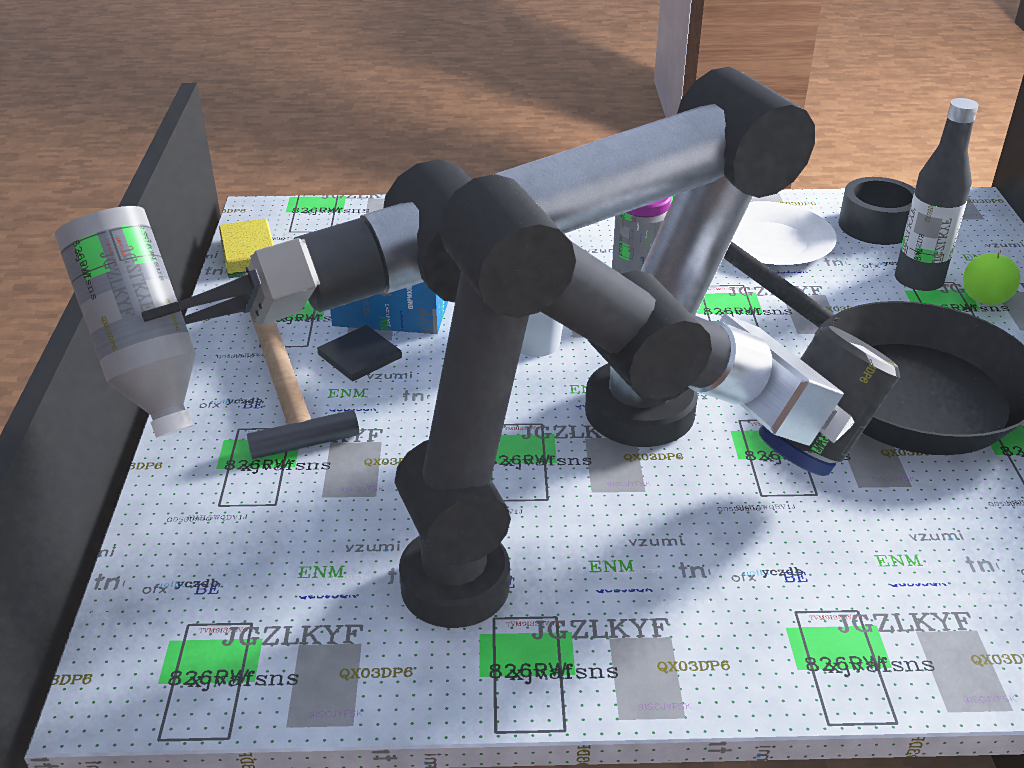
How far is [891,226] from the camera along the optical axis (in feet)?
4.783

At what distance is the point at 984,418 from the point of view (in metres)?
1.184

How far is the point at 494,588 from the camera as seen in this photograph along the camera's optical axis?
95.8 cm

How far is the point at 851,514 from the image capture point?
3.530 ft

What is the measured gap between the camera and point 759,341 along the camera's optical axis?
3.165ft

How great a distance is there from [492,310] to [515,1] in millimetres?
3672

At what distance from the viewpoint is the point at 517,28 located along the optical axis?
3989 millimetres

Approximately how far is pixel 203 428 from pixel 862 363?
0.660 m

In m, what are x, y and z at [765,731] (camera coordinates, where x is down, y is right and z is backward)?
(0.272, 0.199, -0.884)

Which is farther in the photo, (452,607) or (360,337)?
(360,337)

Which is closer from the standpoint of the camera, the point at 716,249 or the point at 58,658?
the point at 58,658

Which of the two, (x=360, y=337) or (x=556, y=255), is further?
(x=360, y=337)

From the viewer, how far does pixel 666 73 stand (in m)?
3.359

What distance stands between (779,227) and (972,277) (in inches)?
10.39

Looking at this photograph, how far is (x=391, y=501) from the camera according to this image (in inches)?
42.92

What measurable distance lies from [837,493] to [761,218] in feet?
1.746

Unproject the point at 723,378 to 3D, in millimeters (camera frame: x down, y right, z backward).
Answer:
(-5, 176, -936)
